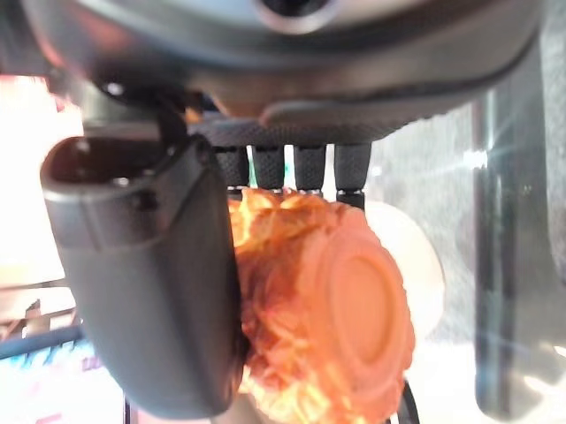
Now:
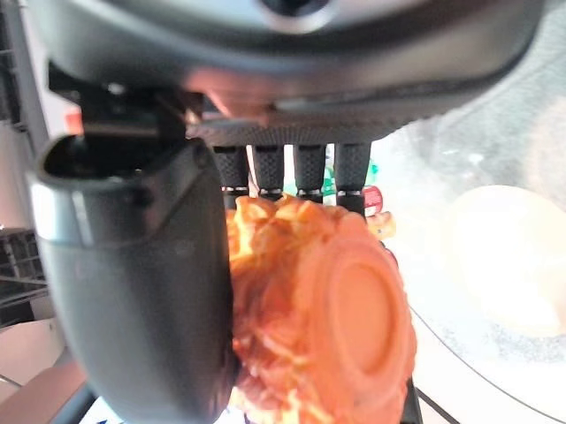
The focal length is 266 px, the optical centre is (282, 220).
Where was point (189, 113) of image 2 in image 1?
on the gripper
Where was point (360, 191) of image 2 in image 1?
on the gripper
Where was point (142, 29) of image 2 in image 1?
on the gripper
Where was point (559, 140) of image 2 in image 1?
[433, 192]
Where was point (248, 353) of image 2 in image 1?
moved
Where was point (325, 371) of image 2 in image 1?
moved
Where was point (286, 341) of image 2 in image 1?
moved
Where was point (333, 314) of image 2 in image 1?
moved
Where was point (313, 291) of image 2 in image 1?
moved
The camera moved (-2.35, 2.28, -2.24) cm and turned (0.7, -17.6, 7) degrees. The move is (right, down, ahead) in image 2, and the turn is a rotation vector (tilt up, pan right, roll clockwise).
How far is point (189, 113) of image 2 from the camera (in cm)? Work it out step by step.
Match in image 1: it moves with the camera, so can't triangulate
Estimated depth ≈ 5.5 cm
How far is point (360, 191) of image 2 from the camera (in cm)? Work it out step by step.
Match in image 1: it moves with the camera, so can't triangulate
Estimated depth ≈ 15.1 cm
